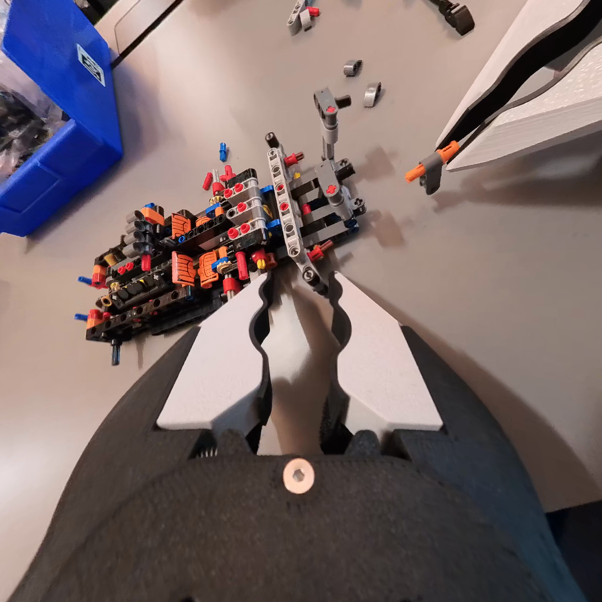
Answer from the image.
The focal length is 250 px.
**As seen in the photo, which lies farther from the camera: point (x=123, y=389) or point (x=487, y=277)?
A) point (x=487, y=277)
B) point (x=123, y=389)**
B) point (x=123, y=389)

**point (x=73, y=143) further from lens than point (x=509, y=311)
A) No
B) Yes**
B) Yes

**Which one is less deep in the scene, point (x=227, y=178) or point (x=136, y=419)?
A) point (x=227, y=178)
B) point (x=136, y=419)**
B) point (x=136, y=419)

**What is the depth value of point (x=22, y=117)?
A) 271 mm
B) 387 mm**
A) 271 mm

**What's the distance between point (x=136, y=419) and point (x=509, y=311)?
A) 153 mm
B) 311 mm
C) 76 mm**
A) 153 mm

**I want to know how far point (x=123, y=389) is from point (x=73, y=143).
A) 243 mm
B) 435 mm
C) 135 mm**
A) 243 mm

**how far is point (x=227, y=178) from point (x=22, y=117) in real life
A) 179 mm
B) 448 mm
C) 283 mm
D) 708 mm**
C) 283 mm

